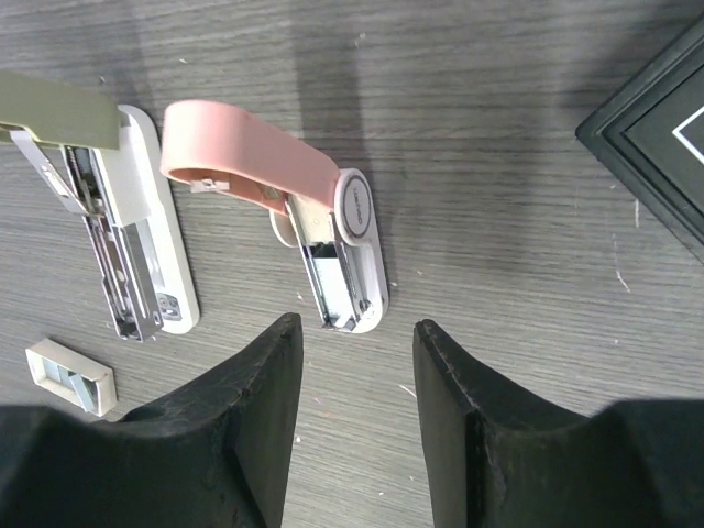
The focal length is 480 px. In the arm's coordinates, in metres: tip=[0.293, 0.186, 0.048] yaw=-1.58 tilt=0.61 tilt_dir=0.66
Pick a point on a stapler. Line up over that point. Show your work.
Stapler: pixel (230, 154)
Spot straight below the gripper: (397, 281)
Error right in the image ≈ -0.017 m
Error up in the image ≈ 0.058 m
Image right, in the arm's axes = (cos(yaw), sin(yaw)) = (cos(-1.58), sin(-1.58)) = (-0.009, -1.000)
Image up, in the arm's axes = (-sin(yaw), cos(yaw)) = (1.000, -0.009)
Move = error right × image right + error up × image up = -0.017 × (-0.009, -1.000) + 0.058 × (1.000, -0.009) = (0.058, 0.016) m
Target = tip + move = (0.293, 0.186) + (0.058, 0.016) = (0.351, 0.202) m
Distance to move = √(0.058² + 0.016²) = 0.060 m
Lined up before the move (within 0.02 m)? 0.060 ≥ 0.02, so no
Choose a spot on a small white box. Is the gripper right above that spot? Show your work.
Small white box: pixel (68, 374)
Spot straight below the gripper: (397, 281)
Error right in the image ≈ -0.208 m
Error up in the image ≈ -0.097 m
Image right, in the arm's axes = (cos(yaw), sin(yaw)) = (cos(-1.58), sin(-1.58)) = (-0.009, -1.000)
Image up, in the arm's axes = (-sin(yaw), cos(yaw)) = (1.000, -0.009)
Move = error right × image right + error up × image up = -0.208 × (-0.009, -1.000) + (-0.097) × (1.000, -0.009) = (-0.095, 0.209) m
Target = tip + move = (0.293, 0.186) + (-0.095, 0.209) = (0.198, 0.395) m
Distance to move = √((-0.095)² + 0.209²) = 0.230 m
Lined up (within 0.02 m)? 0.230 ≥ 0.02, so no
